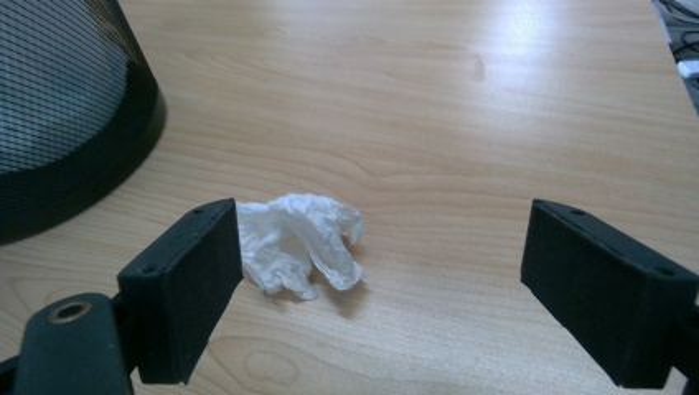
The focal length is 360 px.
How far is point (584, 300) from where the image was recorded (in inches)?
3.01

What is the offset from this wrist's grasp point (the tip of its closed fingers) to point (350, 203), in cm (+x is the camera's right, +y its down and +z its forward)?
(-0.8, -0.3, 9.7)

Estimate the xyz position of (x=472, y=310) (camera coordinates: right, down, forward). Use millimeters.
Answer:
(57, 52, 164)

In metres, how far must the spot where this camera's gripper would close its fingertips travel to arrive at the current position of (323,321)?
0.078

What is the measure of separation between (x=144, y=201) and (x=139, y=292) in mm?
187

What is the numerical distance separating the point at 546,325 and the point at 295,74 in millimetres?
252

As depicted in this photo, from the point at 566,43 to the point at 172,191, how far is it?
0.324 meters

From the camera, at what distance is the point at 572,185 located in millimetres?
203

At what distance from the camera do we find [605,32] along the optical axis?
0.979ft

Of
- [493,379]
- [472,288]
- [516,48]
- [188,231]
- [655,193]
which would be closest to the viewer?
[188,231]

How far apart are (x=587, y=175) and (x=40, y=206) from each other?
324 millimetres

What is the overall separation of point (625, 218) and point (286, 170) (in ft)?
0.633

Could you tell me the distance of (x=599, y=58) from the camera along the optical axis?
0.276 m

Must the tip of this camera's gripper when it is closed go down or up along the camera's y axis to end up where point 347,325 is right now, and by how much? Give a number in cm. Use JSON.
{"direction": "down", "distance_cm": 5.2}

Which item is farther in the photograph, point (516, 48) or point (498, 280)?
point (516, 48)

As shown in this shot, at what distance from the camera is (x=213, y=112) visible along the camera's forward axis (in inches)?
10.96

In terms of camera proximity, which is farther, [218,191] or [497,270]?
[218,191]

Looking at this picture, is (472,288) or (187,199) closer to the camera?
(472,288)

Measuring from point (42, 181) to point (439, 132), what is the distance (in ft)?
0.847

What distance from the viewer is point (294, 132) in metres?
0.254

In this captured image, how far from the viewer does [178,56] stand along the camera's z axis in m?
0.342

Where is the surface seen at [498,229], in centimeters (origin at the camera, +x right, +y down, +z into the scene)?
(7.9, 1.7, 18.9)

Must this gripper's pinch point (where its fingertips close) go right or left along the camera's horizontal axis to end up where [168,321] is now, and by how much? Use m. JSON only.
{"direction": "left", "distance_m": 0.041}

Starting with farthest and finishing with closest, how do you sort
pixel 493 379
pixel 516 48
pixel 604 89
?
pixel 516 48 → pixel 604 89 → pixel 493 379

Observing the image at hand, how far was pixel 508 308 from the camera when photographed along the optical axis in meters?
0.163

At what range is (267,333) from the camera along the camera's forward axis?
0.542 ft

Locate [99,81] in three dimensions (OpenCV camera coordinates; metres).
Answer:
(-0.170, -0.079, 0.242)
